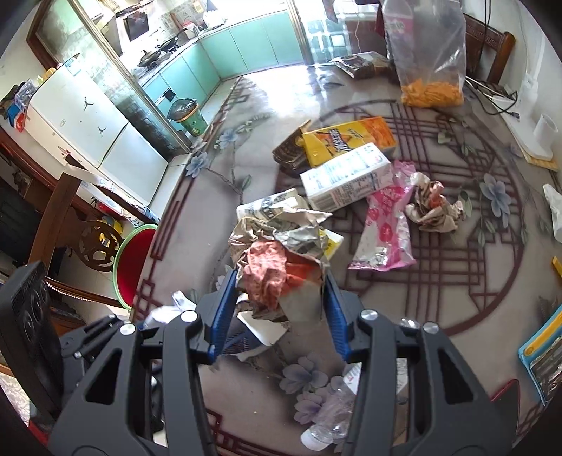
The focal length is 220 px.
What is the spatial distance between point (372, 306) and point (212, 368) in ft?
0.737

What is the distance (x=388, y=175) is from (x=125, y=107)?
2.072m

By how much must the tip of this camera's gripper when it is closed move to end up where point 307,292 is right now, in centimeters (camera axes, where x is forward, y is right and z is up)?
(-4.0, 1.1, 0.5)

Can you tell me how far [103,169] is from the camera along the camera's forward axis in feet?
3.866

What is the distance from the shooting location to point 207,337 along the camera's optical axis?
69 millimetres

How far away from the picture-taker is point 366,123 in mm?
281

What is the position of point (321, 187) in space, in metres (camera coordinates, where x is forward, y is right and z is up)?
(0.254, 0.050, 0.039)

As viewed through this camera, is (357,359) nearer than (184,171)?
Yes

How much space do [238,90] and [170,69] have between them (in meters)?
1.862

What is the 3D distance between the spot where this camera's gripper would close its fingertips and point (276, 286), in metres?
0.045

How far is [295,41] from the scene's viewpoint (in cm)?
178.6

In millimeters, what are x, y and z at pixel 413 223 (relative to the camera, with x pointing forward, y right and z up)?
(244, 175, -5)

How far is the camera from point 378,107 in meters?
0.358

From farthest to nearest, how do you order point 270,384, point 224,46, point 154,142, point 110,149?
point 224,46 → point 154,142 → point 110,149 → point 270,384

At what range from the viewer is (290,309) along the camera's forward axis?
0.090 m

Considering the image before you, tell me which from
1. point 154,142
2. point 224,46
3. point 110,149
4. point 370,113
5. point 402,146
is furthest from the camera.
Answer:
point 224,46

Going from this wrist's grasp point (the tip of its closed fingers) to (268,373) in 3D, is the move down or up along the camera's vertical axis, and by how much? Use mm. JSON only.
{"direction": "down", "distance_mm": 151}

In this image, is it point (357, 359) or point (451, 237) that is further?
point (451, 237)

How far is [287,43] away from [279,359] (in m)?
2.686

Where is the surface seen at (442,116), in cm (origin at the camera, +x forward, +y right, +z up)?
(30.4, 32.6, 20.8)

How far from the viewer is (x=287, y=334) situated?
23.3 cm

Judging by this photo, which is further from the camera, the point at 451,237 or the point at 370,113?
the point at 370,113

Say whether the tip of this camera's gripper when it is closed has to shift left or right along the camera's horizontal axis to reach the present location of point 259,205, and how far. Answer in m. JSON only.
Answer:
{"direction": "left", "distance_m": 0.026}

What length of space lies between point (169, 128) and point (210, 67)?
1314 millimetres

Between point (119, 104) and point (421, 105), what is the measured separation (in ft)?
6.942

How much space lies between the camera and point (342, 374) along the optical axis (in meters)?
0.191

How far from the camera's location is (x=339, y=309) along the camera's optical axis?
0.079m
